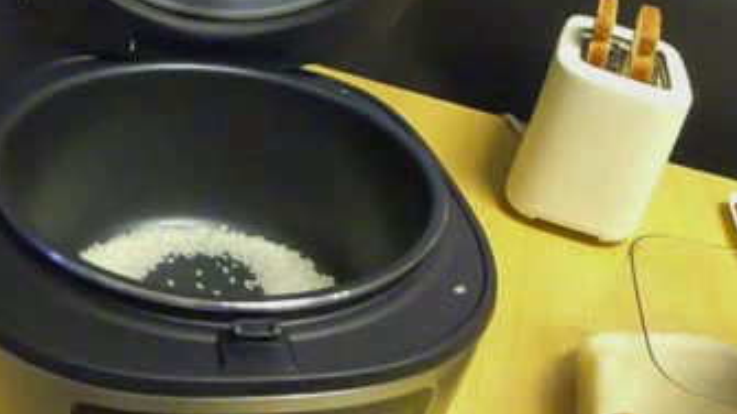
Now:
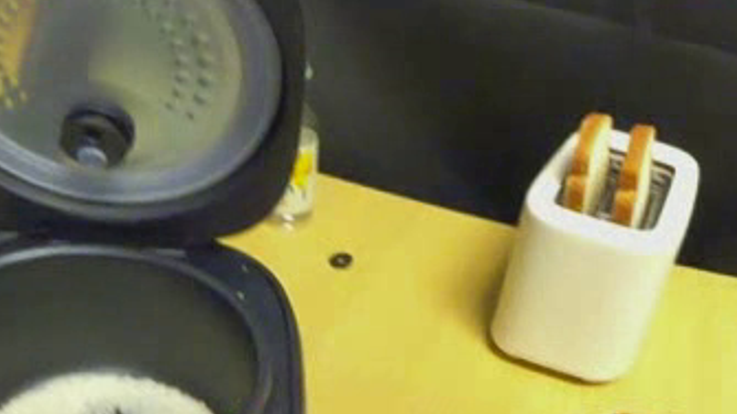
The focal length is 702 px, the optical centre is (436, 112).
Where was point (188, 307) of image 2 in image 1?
[306, 125]
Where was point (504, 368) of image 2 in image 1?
[523, 230]
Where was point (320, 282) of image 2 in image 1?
hidden
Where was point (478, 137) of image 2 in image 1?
[456, 32]
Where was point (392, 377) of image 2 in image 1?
hidden
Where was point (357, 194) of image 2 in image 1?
hidden
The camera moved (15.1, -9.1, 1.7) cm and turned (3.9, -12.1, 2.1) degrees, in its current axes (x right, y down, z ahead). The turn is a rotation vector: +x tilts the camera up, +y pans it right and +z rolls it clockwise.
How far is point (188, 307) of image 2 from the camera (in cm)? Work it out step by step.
Same point in image 1: (306, 125)
Lens distortion: too large to triangulate
Depth: about 37.6 cm
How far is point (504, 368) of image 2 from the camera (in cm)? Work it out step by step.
Same point in image 1: (523, 230)
Lens distortion: too large to triangulate
Depth: about 55.1 cm
